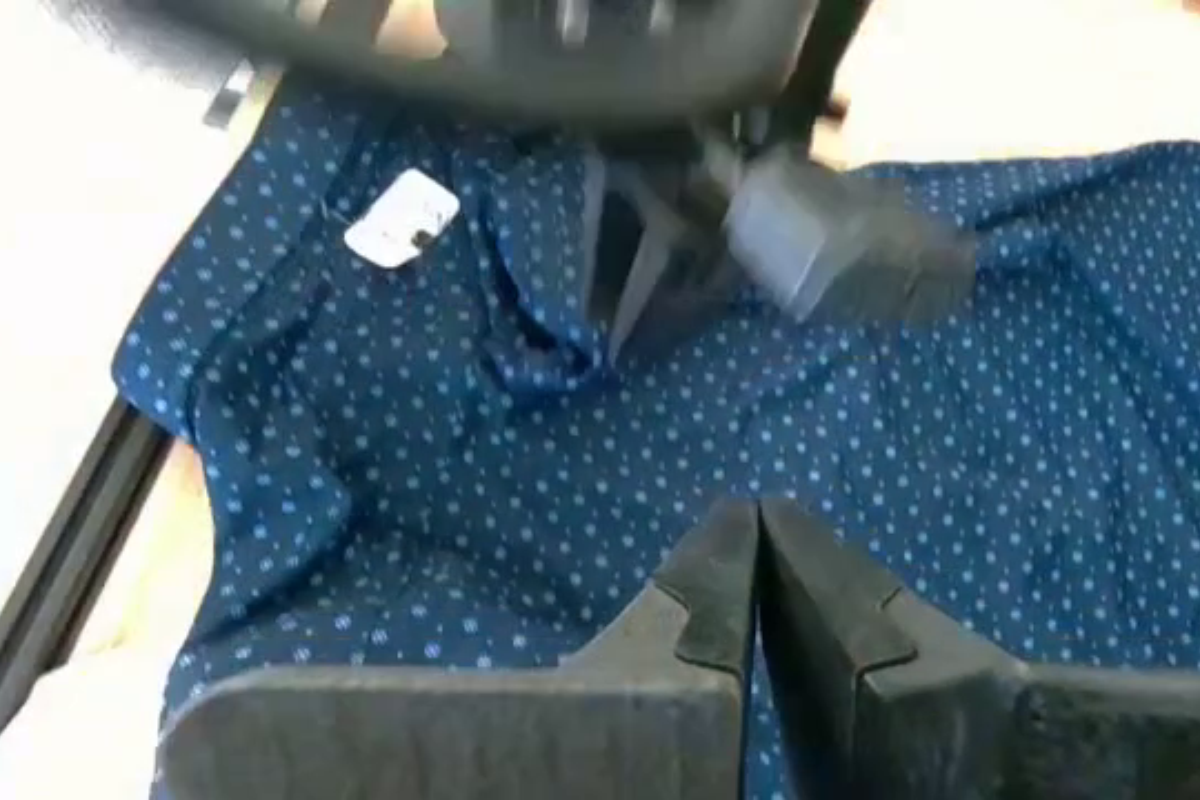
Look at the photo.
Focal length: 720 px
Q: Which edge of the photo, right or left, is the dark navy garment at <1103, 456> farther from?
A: Left
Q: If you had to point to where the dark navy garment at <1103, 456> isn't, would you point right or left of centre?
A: Left
